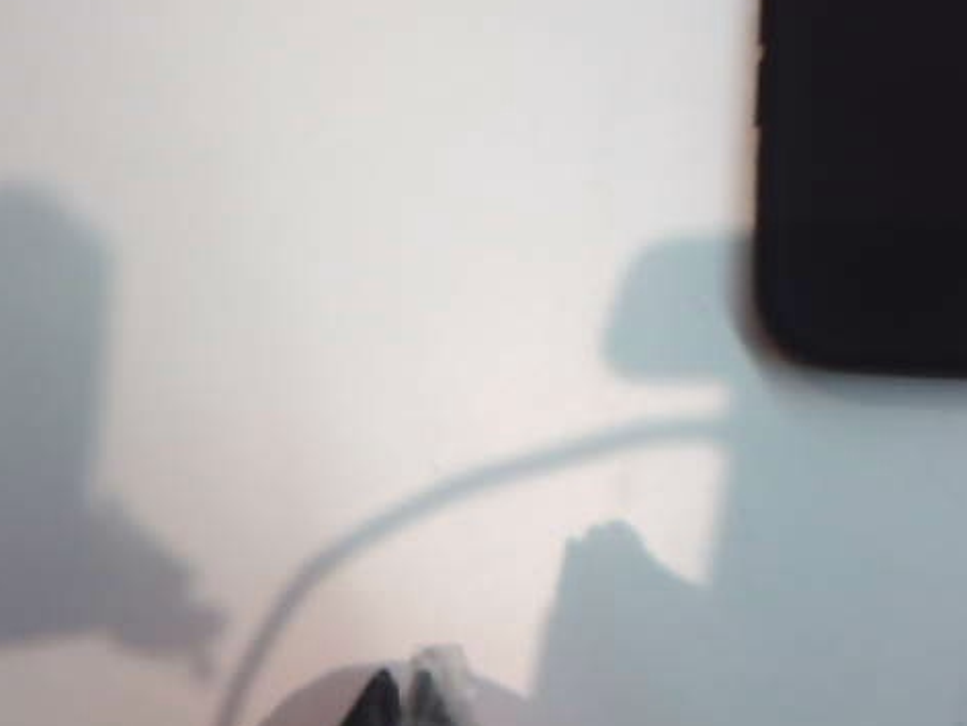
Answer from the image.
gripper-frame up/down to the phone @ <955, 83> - up by 41 mm
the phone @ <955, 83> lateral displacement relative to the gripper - right by 74 mm
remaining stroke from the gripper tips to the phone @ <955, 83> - 73 mm
